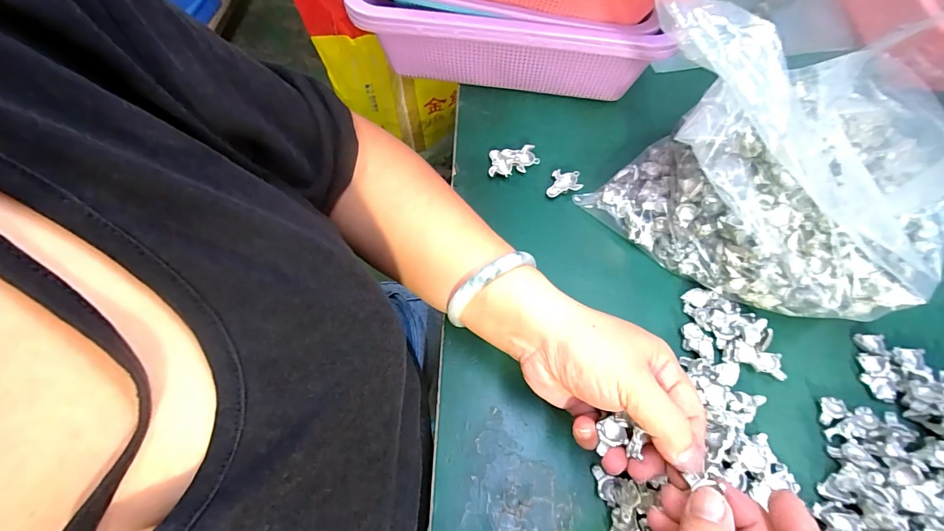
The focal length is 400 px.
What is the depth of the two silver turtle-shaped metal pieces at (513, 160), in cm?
37.6
